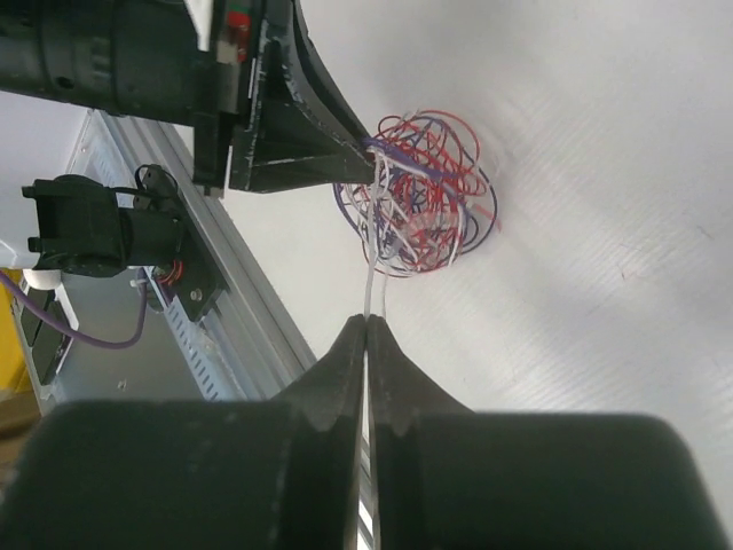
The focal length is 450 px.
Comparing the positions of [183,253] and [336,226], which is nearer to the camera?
[336,226]

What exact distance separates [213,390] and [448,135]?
0.362 metres

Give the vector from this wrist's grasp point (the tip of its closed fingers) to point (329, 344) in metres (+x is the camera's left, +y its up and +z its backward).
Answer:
(0.033, -0.040, -0.239)

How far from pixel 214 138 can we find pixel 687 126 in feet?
0.806

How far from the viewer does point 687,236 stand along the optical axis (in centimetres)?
23.9

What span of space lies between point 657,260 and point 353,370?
0.225 metres

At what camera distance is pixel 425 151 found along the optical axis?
307 millimetres

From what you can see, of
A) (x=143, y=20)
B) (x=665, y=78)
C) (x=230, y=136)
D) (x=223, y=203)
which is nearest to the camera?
(x=143, y=20)

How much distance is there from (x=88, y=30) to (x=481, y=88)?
0.761 feet

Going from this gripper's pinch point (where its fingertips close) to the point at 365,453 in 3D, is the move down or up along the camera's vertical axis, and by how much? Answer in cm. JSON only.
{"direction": "down", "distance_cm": 2.7}

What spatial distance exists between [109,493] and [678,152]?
29.3 centimetres

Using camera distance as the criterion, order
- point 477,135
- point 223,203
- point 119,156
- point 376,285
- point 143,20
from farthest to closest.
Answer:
point 119,156 → point 223,203 → point 376,285 → point 477,135 → point 143,20

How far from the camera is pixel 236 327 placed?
0.463 meters

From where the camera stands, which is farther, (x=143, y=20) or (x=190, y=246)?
(x=190, y=246)

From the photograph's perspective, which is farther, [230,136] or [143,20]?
[230,136]

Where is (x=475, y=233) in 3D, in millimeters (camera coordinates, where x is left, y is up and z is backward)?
(-74, 31, -308)

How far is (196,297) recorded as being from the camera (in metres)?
0.481

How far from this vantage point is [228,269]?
1.533ft

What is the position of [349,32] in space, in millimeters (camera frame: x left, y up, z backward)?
(16, 204, -368)

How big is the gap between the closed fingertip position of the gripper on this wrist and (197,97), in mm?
125

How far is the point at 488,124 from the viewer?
302mm

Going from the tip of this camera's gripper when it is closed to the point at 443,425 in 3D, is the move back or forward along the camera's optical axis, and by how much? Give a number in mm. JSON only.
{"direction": "back", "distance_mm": 117}

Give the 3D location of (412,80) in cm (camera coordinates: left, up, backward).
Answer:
(-3.3, 14.9, -33.5)

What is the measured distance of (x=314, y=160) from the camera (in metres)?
0.242

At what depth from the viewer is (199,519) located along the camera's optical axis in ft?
0.094

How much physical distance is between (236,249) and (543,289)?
1.013 ft

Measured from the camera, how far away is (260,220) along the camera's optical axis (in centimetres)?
43.9
